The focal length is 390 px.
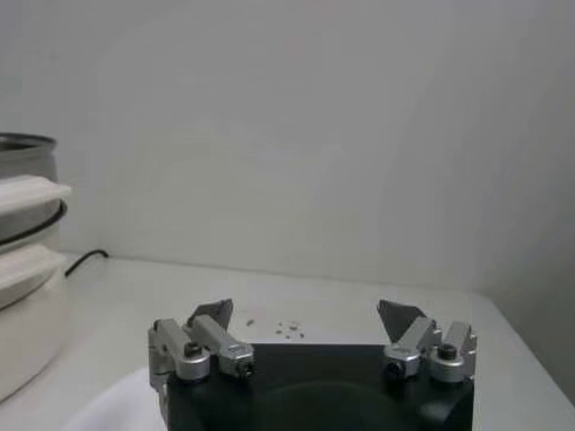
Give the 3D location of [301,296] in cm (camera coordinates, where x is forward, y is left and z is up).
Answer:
(54.9, -2.0, -11.5)

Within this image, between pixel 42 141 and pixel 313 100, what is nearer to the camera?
pixel 42 141

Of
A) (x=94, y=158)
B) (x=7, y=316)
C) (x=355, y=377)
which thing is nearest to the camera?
(x=355, y=377)

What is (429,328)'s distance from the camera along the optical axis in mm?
174

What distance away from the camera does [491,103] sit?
0.50m

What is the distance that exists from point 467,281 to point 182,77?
0.52m

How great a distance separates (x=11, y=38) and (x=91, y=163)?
22.8 cm

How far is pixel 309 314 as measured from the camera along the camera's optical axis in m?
0.50

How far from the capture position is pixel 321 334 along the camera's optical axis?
46.4cm

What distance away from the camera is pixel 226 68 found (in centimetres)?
55.3

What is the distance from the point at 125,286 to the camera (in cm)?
56.7

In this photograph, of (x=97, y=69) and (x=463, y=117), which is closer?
(x=463, y=117)

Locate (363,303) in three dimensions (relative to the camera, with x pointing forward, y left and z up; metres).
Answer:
(0.534, -0.105, -0.122)

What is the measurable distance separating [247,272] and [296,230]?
107mm

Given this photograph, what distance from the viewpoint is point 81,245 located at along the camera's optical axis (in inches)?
26.51

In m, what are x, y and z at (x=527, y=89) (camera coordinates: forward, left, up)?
(0.488, -0.304, 0.159)

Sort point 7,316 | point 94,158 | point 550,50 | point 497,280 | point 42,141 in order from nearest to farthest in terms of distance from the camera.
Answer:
point 7,316 < point 42,141 < point 550,50 < point 497,280 < point 94,158

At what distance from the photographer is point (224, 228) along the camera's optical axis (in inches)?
24.25

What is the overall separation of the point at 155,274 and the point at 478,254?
485 millimetres

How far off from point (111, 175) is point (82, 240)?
0.448 feet

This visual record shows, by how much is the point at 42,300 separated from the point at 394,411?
0.36 metres

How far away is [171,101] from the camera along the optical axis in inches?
22.93

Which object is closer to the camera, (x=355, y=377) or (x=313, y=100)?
(x=355, y=377)
